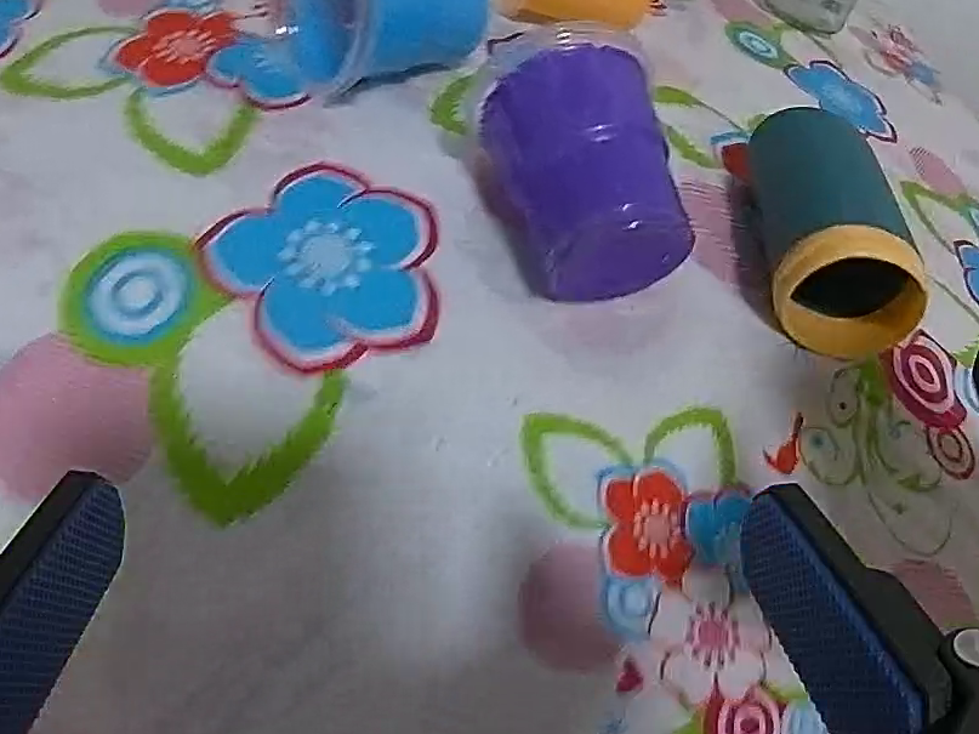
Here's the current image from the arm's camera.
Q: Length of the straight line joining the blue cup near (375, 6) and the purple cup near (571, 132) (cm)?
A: about 10.0 cm
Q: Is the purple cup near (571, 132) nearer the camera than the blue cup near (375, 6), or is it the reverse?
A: the purple cup
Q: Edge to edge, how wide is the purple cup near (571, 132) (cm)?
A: about 6.2 cm
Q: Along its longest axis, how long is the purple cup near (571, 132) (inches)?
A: about 3.9 in
